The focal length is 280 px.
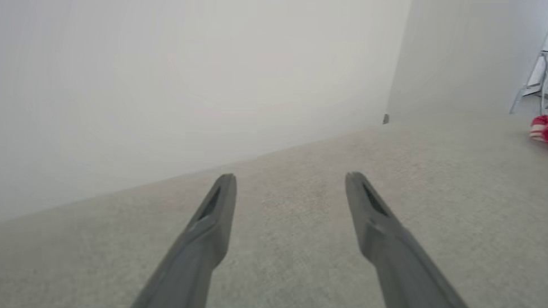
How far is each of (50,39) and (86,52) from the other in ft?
0.12

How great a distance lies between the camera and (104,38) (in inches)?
13.49

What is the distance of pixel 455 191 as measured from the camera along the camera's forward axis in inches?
9.75

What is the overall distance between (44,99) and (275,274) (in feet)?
1.16

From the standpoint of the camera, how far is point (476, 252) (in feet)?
0.62

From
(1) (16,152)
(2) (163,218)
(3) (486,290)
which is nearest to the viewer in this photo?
(3) (486,290)

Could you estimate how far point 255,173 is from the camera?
28.7 centimetres

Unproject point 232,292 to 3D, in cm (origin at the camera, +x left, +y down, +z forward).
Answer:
(2.5, 8.3, 17.3)

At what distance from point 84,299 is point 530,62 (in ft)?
4.28

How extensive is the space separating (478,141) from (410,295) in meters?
0.37

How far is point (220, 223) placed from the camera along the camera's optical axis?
8.8cm

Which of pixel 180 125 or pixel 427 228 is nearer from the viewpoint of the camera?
pixel 427 228

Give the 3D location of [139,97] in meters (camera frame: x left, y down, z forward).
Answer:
(0.189, -0.079, 0.397)

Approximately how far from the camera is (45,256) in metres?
0.21

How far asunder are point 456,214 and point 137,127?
0.41m

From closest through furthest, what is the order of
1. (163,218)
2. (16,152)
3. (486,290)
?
(486,290) < (163,218) < (16,152)

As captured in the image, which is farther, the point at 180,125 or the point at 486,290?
the point at 180,125

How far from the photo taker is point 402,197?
0.24 meters

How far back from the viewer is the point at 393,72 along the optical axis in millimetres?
638

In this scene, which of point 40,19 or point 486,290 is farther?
point 40,19

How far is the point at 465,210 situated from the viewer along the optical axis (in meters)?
0.23

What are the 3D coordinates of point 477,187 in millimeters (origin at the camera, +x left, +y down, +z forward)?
(-194, 32, 251)

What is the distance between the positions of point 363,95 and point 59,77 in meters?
0.55
